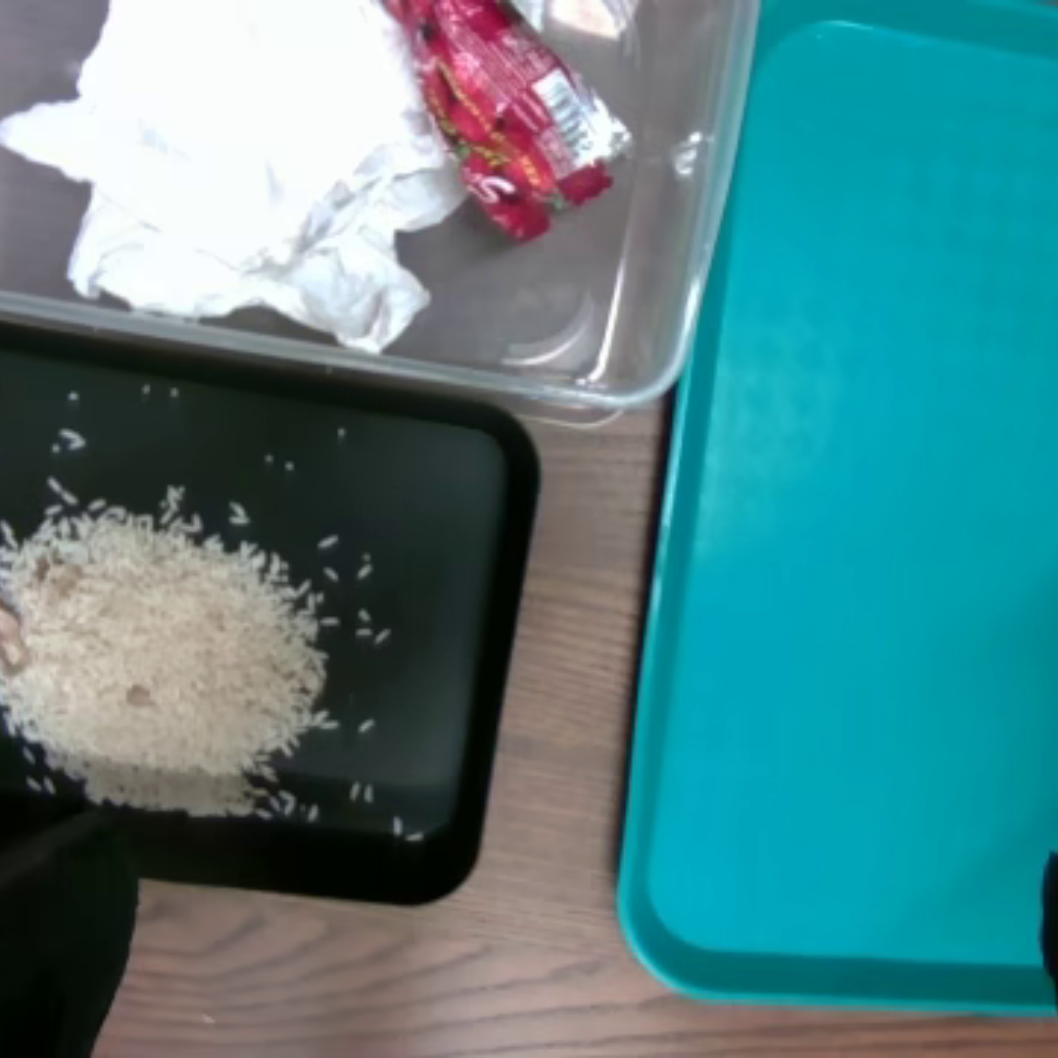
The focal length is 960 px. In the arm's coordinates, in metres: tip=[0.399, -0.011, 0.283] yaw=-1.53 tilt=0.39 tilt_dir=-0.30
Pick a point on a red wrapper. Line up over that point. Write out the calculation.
Red wrapper: pixel (536, 133)
Where the gripper would land: (494, 555)
Gap right in the picture: about 0.014 m
Gap up in the picture: about 0.155 m
Picture right, in the arm's axes = (cos(yaw), sin(yaw)) = (cos(-1.53), sin(-1.53)) = (0.041, -0.999)
Picture up, in the arm's axes = (-sin(yaw), cos(yaw)) = (0.999, 0.041)
Move = gap right * picture right + gap up * picture up = 0.014 * (0.041, -0.999) + 0.155 * (0.999, 0.041) = (0.155, -0.008) m
Target = tip + move = (0.399, -0.011) + (0.155, -0.008) = (0.554, -0.019) m
Distance to move = sqrt(0.155^2 + (-0.008)^2) = 0.155 m
Lined up to begin with (within 0.02 m)? 0.155 >= 0.02, so no
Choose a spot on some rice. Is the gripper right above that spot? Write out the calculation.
Rice: pixel (163, 689)
Where the gripper would land: (494, 555)
Gap right in the picture: about -0.128 m
Gap up in the picture: about -0.052 m
Picture right, in the arm's axes = (cos(yaw), sin(yaw)) = (cos(-1.53), sin(-1.53)) = (0.041, -0.999)
Picture up, in the arm's axes = (-sin(yaw), cos(yaw)) = (0.999, 0.041)
Move = gap right * picture right + gap up * picture up = -0.128 * (0.041, -0.999) + (-0.052) * (0.999, 0.041) = (-0.057, 0.126) m
Target = tip + move = (0.399, -0.011) + (-0.057, 0.126) = (0.342, 0.115) m
Distance to move = sqrt((-0.057)^2 + 0.126^2) = 0.138 m
Lined up (within 0.02 m)? 0.138 >= 0.02, so no
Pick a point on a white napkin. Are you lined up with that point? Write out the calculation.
White napkin: pixel (248, 133)
Where the gripper would land: (494, 555)
Gap right in the picture: about -0.086 m
Gap up in the picture: about 0.151 m
Picture right, in the arm's axes = (cos(yaw), sin(yaw)) = (cos(-1.53), sin(-1.53)) = (0.041, -0.999)
Picture up, in the arm's axes = (-sin(yaw), cos(yaw)) = (0.999, 0.041)
Move = gap right * picture right + gap up * picture up = -0.086 * (0.041, -0.999) + 0.151 * (0.999, 0.041) = (0.147, 0.092) m
Target = tip + move = (0.399, -0.011) + (0.147, 0.092) = (0.546, 0.081) m
Distance to move = sqrt(0.147^2 + 0.092^2) = 0.173 m
Lined up (within 0.02 m)? 0.173 >= 0.02, so no
